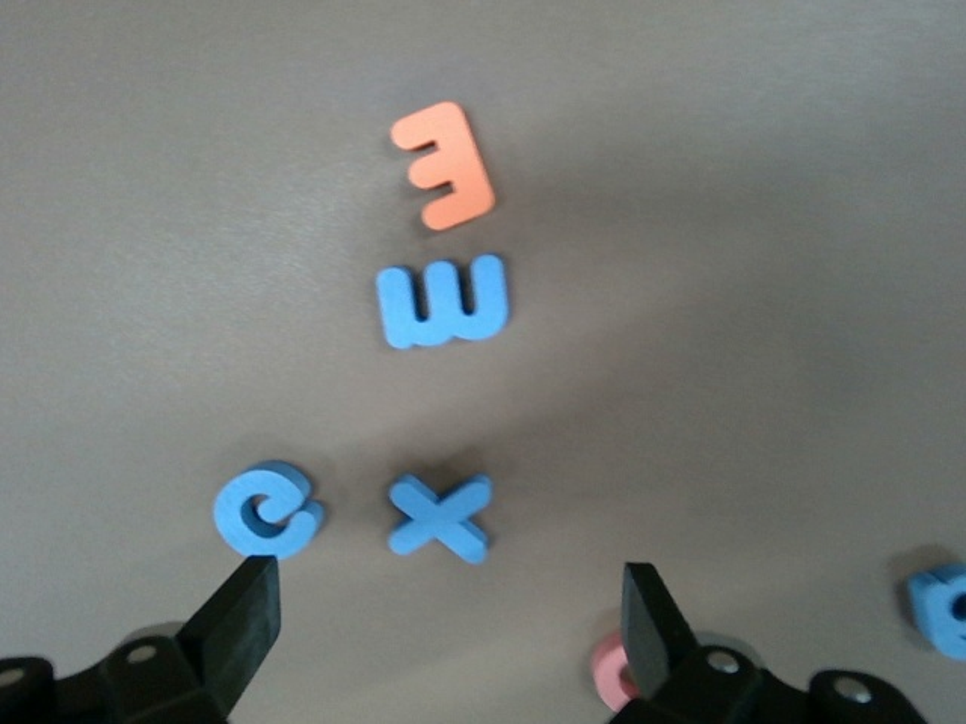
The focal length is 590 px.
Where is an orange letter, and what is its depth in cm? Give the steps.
Location: (441, 124)
Opposite edges: (422, 111), (464, 221)
Apparent size = sqrt((464 - 422)**2 + (221 - 111)**2) = 118 px
Actual size ~ 3.1 cm
Depth = focal length * actual size / apparent size = 590 * 3.1 / 118 = 15.5 cm
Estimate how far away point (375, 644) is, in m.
0.21
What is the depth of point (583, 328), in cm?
18.0
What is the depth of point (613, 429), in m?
0.19
